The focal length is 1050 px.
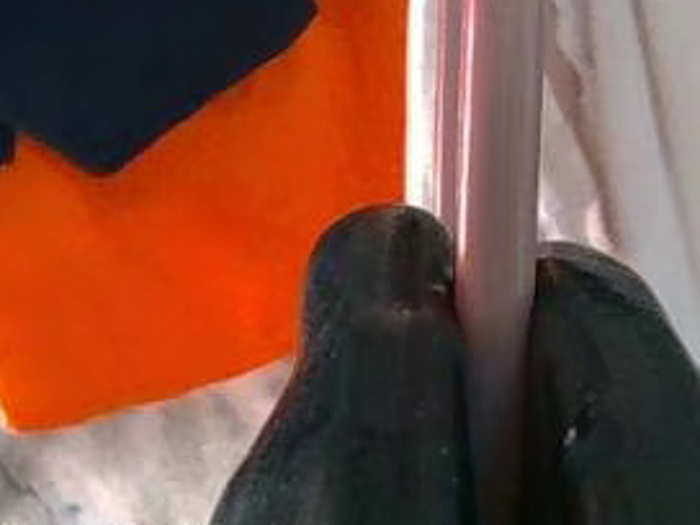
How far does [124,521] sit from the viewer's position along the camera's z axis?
0.953 metres

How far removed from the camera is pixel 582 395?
68 millimetres

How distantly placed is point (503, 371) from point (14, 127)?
620mm

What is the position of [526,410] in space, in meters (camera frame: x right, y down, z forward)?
(0.013, 0.011, 0.076)

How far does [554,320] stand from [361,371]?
1.7cm

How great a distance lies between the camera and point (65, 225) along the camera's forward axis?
2.511 feet

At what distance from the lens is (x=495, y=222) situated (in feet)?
0.259

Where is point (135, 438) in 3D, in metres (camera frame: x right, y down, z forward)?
(-0.204, 0.167, 1.013)

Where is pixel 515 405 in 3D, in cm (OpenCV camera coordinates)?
(1.2, 1.1, 7.8)

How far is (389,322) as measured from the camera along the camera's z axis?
7.2cm

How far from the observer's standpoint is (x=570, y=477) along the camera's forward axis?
2.53 inches

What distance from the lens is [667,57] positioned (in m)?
0.351

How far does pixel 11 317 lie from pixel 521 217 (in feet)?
2.537

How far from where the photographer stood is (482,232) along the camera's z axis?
7.9 cm

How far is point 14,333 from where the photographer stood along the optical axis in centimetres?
81.1
